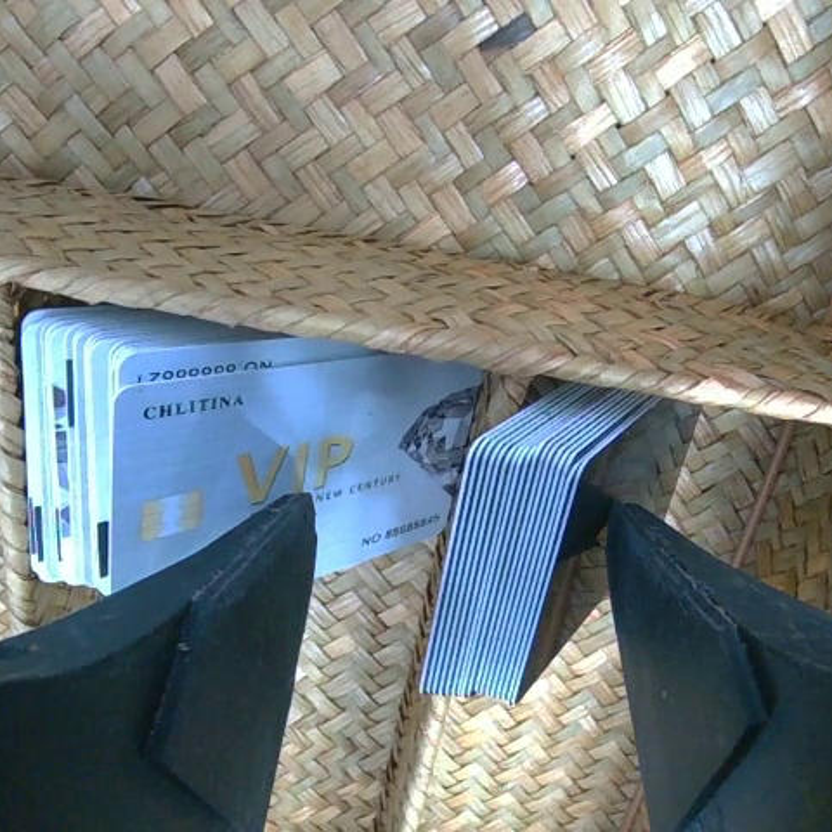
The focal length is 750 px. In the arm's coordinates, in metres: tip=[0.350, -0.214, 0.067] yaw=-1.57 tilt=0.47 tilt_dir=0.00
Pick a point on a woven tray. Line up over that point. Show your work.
Woven tray: at (635, 146)
Where the gripper would land: (453, 510)
Offset right in the image ≈ 0.040 m
Offset up in the image ≈ 0.067 m
Image right, in the arm's axes = (cos(yaw), sin(yaw)) = (cos(-1.57), sin(-1.57)) = (0.001, -1.000)
Image up, in the arm's axes = (-sin(yaw), cos(yaw)) = (1.000, 0.001)
Move = offset right × image right + offset up × image up = 0.040 × (0.001, -1.000) + 0.067 × (1.000, 0.001) = (0.067, -0.040) m
New position = tip + move = (0.350, -0.214) + (0.067, -0.040) = (0.417, -0.254) m
Distance to move = √(0.067² + (-0.040)²) = 0.078 m
Lined up to begin with (within 0.02 m)? 0.078 ≥ 0.02, so no
